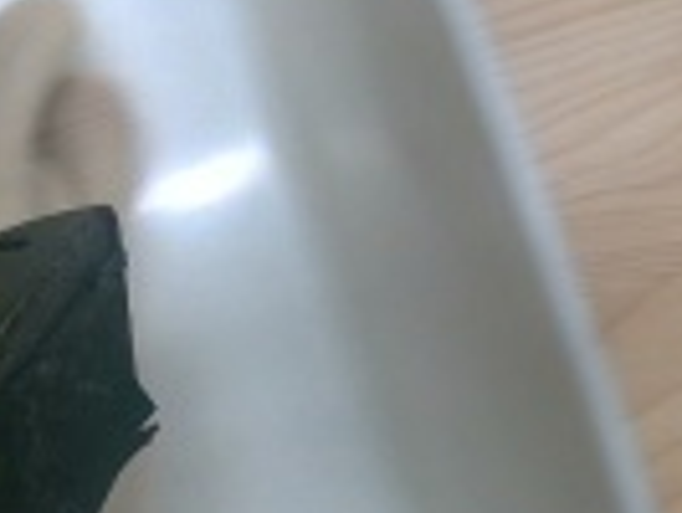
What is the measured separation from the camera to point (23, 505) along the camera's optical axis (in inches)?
3.32

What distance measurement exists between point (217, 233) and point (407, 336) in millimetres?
46

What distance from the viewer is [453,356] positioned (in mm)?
242

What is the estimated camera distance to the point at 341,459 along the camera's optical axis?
0.757 feet

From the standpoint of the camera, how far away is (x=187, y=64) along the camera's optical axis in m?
0.255

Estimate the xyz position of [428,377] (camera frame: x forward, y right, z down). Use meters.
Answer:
(0.240, 0.019, 0.026)

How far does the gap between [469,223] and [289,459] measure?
0.222 feet

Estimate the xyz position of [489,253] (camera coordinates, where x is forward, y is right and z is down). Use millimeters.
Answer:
(251, 34, 0)

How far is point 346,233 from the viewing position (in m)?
0.248

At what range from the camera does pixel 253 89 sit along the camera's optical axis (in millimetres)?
257

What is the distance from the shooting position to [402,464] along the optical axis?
23.2cm

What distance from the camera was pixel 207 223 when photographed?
0.798 ft

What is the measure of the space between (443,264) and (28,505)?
0.562 ft

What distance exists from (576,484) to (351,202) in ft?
0.261

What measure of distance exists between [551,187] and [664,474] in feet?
0.233

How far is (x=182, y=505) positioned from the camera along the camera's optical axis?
22.2 centimetres

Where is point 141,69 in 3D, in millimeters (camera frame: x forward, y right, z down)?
(252, -43, -41)
